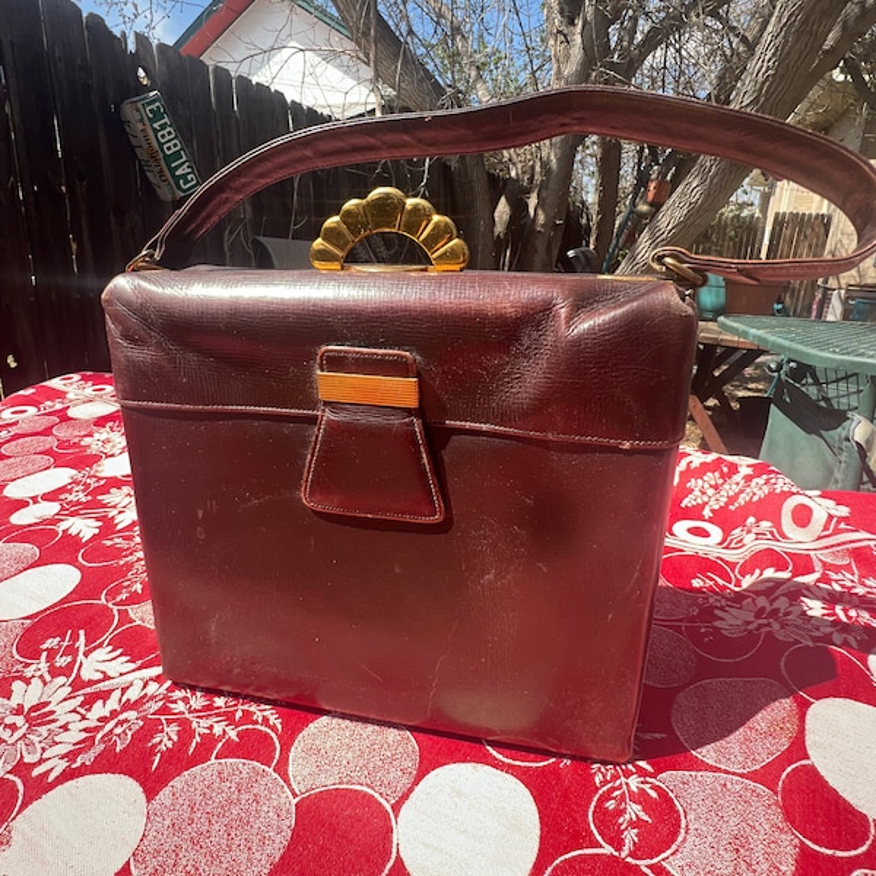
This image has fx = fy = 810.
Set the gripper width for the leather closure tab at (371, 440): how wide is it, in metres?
approximately 0.047 metres

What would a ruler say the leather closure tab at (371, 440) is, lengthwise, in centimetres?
approximately 7.0 centimetres

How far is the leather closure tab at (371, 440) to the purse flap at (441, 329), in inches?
approximately 2.1 inches

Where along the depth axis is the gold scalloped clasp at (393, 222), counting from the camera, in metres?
approximately 0.368 metres

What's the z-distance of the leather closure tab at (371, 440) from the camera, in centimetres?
approximately 32.7 centimetres

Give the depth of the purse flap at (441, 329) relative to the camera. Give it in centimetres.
approximately 31.4 centimetres

